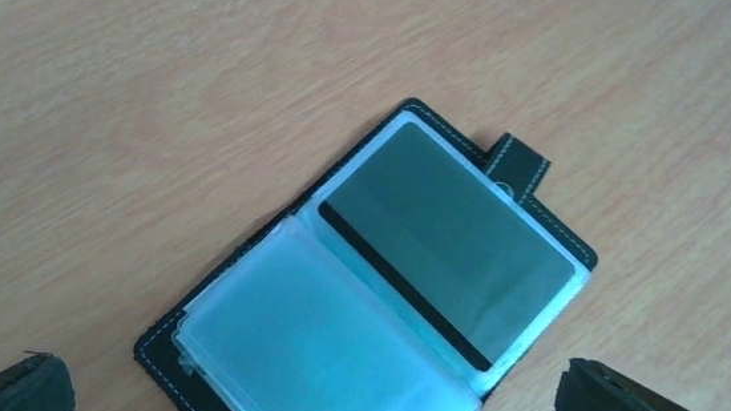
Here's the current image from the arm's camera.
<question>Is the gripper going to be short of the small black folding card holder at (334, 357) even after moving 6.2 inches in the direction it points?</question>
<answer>No.</answer>
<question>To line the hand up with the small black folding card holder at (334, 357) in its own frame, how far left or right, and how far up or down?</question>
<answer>0.3 inches right; 2.2 inches down.</answer>
